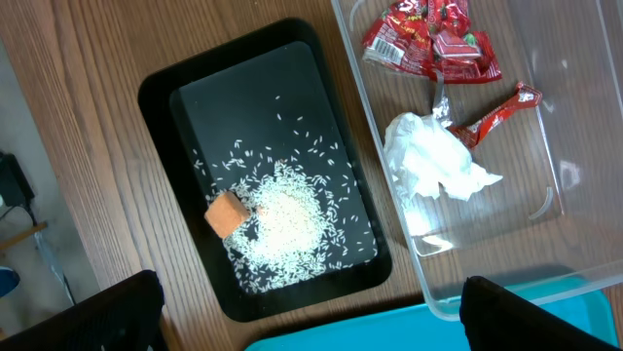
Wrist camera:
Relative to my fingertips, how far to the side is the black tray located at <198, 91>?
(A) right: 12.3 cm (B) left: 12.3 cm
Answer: (B) left: 12.3 cm
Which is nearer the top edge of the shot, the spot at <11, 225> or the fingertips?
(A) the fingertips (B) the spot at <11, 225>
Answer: (B) the spot at <11, 225>
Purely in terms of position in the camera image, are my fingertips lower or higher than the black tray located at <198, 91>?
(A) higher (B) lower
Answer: (B) lower
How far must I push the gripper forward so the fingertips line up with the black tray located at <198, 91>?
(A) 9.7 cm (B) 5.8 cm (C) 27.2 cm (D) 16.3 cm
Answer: (C) 27.2 cm
